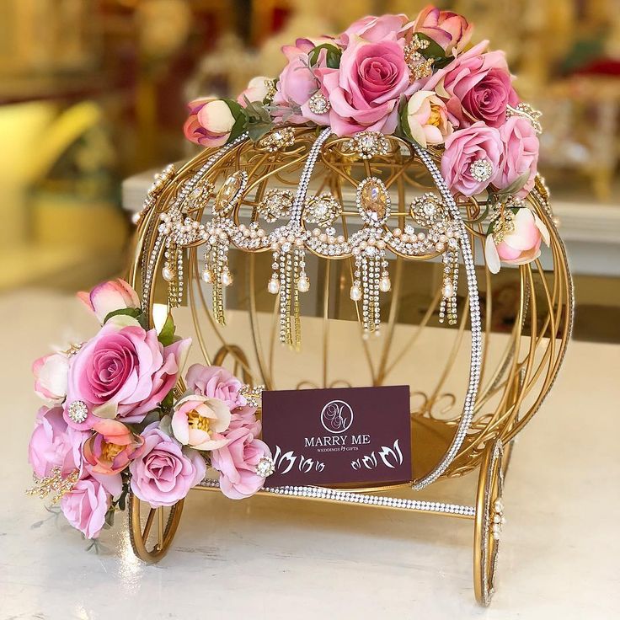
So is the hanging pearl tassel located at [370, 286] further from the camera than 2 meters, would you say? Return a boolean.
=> false
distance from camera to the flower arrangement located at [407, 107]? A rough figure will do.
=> The distance between the lens and the flower arrangement located at [407, 107] is 0.76 meters.
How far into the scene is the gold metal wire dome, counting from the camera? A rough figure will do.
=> The gold metal wire dome is at a depth of 0.89 meters.
